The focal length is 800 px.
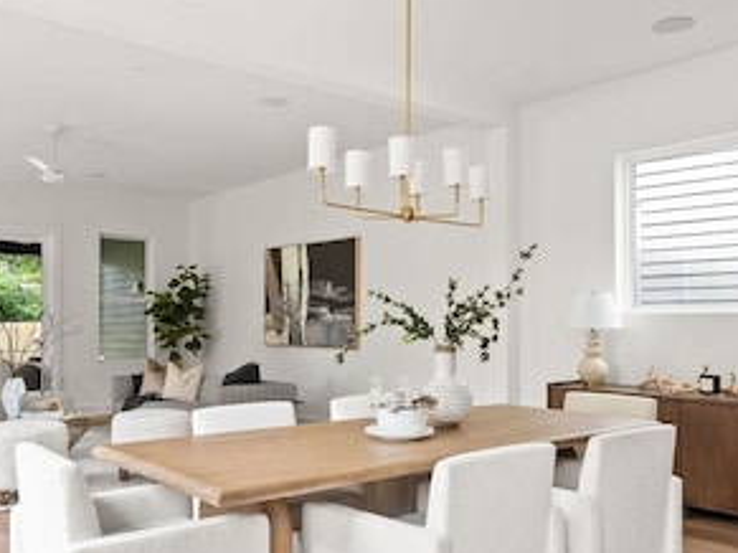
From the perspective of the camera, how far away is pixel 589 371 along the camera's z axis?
4.89m

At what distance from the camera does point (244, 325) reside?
876 cm

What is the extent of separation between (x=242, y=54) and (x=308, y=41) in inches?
17.2

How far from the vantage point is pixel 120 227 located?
29.9ft

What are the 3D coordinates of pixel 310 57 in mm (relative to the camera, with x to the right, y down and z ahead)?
(-352, -1292, 4779)

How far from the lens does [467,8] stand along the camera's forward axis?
4197mm

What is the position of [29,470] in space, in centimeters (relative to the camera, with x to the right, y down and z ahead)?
(-94, 54, 215)

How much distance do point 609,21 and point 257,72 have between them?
1.94 m

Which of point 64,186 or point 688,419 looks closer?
point 688,419

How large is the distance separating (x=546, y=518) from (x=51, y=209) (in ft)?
24.9

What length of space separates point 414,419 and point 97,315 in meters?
6.96

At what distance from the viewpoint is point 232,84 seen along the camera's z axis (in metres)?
5.03

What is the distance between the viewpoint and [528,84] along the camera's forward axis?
539 centimetres

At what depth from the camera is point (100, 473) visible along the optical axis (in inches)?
207

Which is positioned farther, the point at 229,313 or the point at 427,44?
the point at 229,313

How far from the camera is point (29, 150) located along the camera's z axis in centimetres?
697

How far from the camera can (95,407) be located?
890 cm

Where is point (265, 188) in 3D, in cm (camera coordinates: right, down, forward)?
(-111, -92, 848)

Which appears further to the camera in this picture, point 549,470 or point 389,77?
point 389,77

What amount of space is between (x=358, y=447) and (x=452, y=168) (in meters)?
1.26

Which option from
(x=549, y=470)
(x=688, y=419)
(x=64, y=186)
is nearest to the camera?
(x=549, y=470)

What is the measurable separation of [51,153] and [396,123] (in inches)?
126

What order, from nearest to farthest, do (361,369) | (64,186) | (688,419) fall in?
1. (688,419)
2. (361,369)
3. (64,186)
